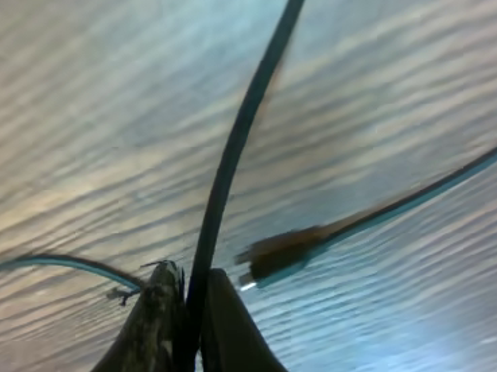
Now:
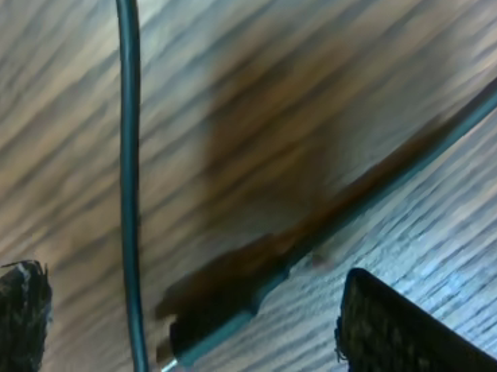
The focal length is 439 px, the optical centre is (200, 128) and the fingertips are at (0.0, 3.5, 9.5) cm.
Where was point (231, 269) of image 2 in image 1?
[292, 240]
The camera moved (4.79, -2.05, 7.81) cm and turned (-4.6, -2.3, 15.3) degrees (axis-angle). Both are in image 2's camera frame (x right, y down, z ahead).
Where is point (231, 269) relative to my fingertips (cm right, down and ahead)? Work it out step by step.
In image 1: (292, 240)
Lens distortion: small
With the camera's turn undone = (292, 240) rotated by (4.6, 2.3, -15.3) degrees = (331, 174)
Disparity in x = 331 − 231 = 100 px
Pixels from centre = 331 − 200 = 131 px
Depth = (focal length × move right − pixels from centre × move ahead) / disparity = (439 × 4.79 − 131 × 7.81) / 100 = (2102.81 − 1023.11) / 100 = 1079.7 / 100 = 10.8 cm
Right of the camera = (x − centre x) × depth / focal length = (231 − 200) × 10.8 / 439 = 0.8 cm
Down from the camera = (y − centre y) × depth / focal length = (269 − 128) × 10.8 / 439 = 3.5 cm
Offset = (right, down, depth) − fingertips = (0.8, 3.5, 10.8) − (0.0, 3.5, 9.5) = (0.8, 0.0, 1.3) cm
Between the fingers? maybe
